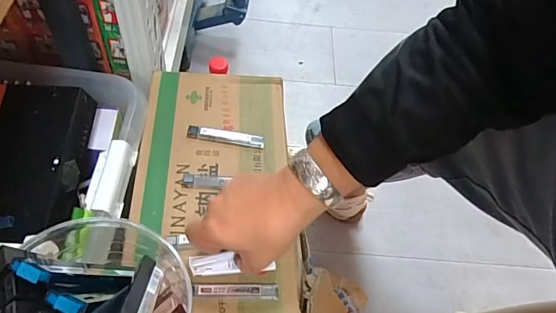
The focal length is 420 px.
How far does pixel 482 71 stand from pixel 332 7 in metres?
0.95

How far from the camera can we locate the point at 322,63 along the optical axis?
104.3 centimetres

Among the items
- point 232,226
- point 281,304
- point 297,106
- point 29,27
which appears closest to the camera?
point 232,226

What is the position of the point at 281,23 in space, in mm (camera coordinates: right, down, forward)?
(9, -357, 1120)

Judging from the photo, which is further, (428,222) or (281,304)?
(428,222)

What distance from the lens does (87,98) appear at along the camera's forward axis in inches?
19.35

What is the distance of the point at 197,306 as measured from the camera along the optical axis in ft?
1.37

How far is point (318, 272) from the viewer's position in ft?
2.04

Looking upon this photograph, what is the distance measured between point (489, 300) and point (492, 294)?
0.043ft

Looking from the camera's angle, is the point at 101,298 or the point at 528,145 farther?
the point at 528,145

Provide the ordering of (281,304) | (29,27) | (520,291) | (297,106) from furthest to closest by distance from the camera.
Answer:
(297,106), (520,291), (29,27), (281,304)

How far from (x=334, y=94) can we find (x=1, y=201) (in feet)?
2.37

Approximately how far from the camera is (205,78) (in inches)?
23.20

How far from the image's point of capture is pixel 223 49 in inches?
41.47

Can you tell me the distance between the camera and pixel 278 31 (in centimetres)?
110.6

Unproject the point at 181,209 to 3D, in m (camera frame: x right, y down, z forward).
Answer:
(-0.111, 0.061, 0.477)

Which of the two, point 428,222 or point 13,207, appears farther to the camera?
point 428,222

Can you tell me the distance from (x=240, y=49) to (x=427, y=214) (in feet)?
1.92

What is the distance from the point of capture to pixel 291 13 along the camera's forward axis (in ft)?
3.76

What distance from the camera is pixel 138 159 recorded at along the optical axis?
50.8cm

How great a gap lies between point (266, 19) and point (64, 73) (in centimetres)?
69.7

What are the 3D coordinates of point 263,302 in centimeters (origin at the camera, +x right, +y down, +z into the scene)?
(-1.6, 14.8, 42.7)

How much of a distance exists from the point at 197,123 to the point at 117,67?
0.23 meters
